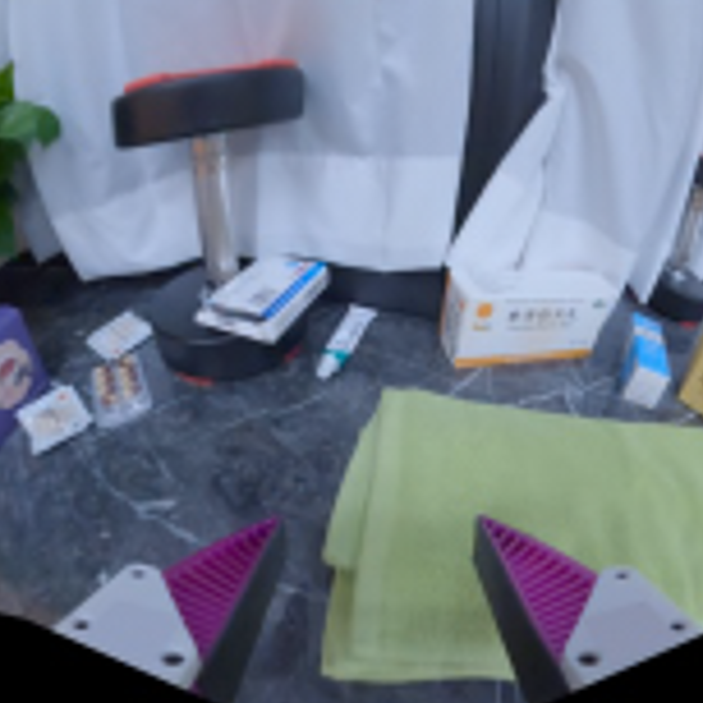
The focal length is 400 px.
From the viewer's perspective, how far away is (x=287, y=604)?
20.0 cm

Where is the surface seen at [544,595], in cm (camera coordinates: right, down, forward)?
(5.3, 6.8, 8.8)

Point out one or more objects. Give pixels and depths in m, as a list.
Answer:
- white box (526, 310): 0.337 m
- tube (346, 337): 0.396 m
- dark marbled table (190, 480): 0.270 m
- light green towel (558, 512): 0.218 m

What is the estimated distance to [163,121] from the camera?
0.212 meters

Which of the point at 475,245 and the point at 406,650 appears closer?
the point at 406,650

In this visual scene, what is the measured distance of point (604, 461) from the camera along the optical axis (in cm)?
24.7

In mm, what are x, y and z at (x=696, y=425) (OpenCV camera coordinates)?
(358, 73, 297)

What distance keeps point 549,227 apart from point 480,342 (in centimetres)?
14.4

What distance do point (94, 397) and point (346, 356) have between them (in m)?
0.255

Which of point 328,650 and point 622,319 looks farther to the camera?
point 622,319

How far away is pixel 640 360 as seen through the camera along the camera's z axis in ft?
1.045

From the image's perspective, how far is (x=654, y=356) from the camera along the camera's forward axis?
12.77 inches

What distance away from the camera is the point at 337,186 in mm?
358

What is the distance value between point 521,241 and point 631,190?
134 millimetres

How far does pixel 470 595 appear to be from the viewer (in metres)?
0.180

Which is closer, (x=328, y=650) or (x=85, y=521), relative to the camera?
(x=328, y=650)

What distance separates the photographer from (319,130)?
1.079 ft

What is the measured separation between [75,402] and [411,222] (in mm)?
364
